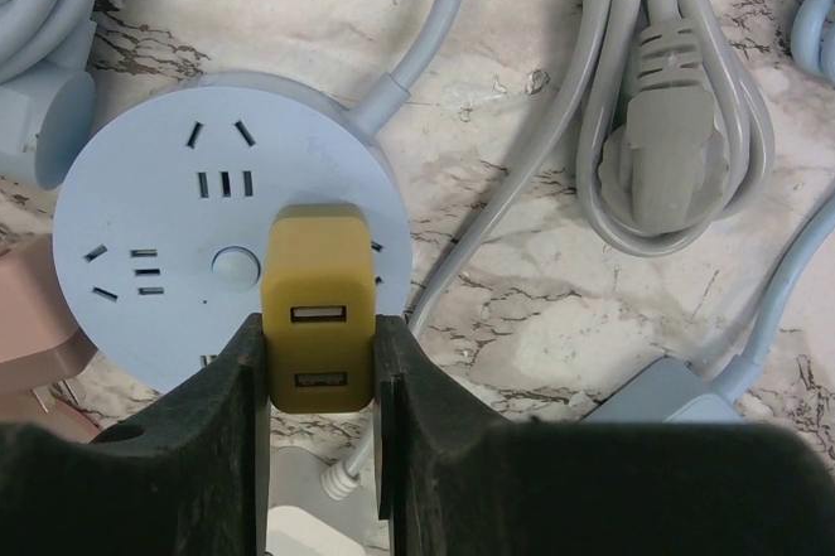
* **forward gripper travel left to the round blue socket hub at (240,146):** 3.9 cm.
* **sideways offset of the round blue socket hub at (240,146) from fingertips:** 2.4 cm to the left.
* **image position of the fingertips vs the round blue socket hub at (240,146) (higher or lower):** Lower.
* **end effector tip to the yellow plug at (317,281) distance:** 2.9 cm.
